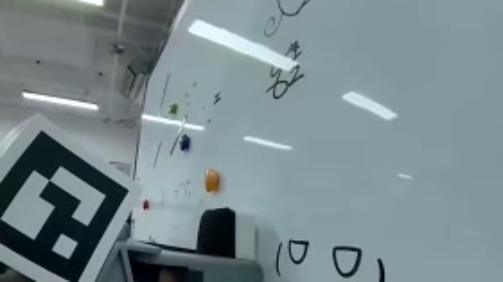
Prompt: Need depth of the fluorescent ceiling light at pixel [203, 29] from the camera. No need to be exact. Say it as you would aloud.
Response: Forty-seven centimetres

